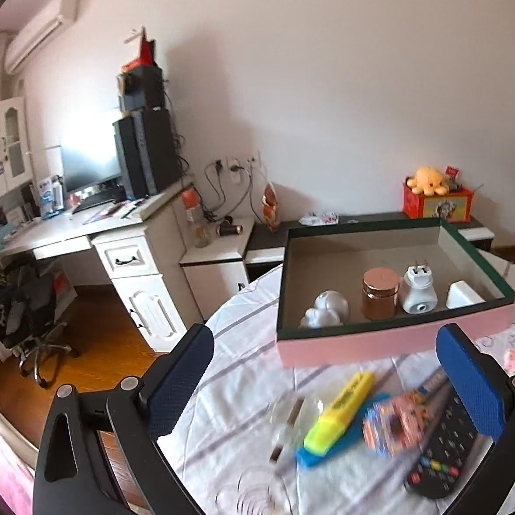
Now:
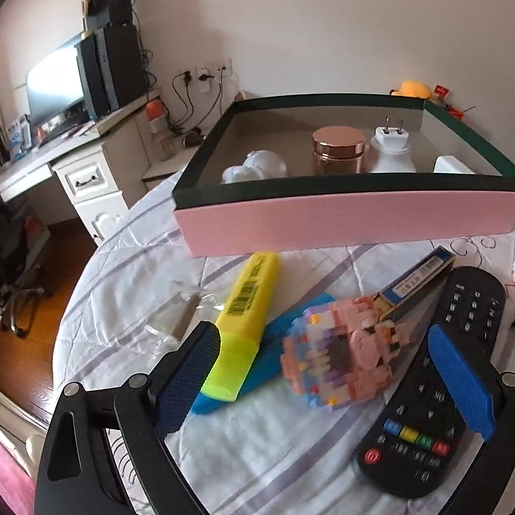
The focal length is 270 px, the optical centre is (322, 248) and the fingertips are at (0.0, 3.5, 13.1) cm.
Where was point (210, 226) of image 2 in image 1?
[301, 351]
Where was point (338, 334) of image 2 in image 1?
[396, 416]
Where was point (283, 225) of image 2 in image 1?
[349, 349]
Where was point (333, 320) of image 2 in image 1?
[393, 409]
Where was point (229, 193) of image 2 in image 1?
[314, 332]
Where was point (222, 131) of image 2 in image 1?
[286, 259]
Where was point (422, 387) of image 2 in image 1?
[441, 439]
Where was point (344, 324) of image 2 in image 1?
[399, 410]
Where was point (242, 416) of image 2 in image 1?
[337, 465]
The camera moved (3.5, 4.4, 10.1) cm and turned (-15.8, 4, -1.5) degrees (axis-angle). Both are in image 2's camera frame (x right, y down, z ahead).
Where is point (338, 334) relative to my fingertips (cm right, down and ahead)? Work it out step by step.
Match in image 1: (396, 416)
Lens distortion: too large to triangulate
Depth: about 11.4 cm
Right of the camera: about 0.7 cm
Down from the camera: about 3.8 cm
From the fingertips = (right, down, depth) - fingertips = (0.7, 3.8, 11.4) - (0.0, 3.5, 13.1) = (0.7, 0.3, -1.7) cm
Would the fingertips close on that exact spot? yes
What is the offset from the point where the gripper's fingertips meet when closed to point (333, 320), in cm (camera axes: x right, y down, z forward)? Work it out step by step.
Match in image 1: (393, 409)
Lens distortion: too large to triangulate
Depth: about 11.5 cm
Right of the camera = (x - centre x) * depth / focal length = (333 - 322) * 11.5 / 270 = 0.5 cm
Down from the camera = (y - centre y) * depth / focal length = (320 - 248) * 11.5 / 270 = 3.1 cm
From the fingertips = (right, down, depth) - fingertips = (0.5, 3.1, 11.5) - (0.0, 3.5, 13.1) = (0.5, -0.4, -1.6) cm
Would the fingertips close on that exact spot? yes
